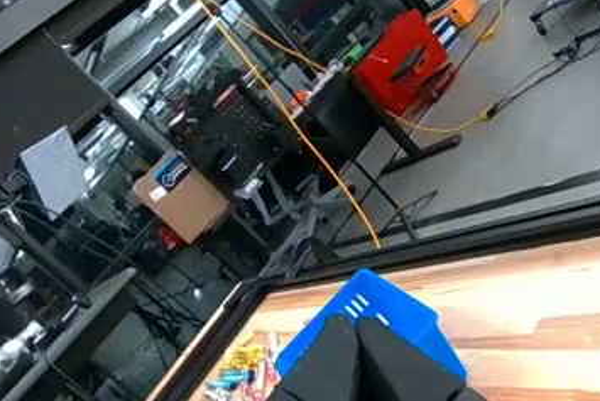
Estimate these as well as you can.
The lateral offset of the blue basket near x=367, y=298 from the gripper fingertips is 1.6in right.
Looking down the gripper's axis, the fingertips are behind the blue basket near x=367, y=298 by 13.2in.
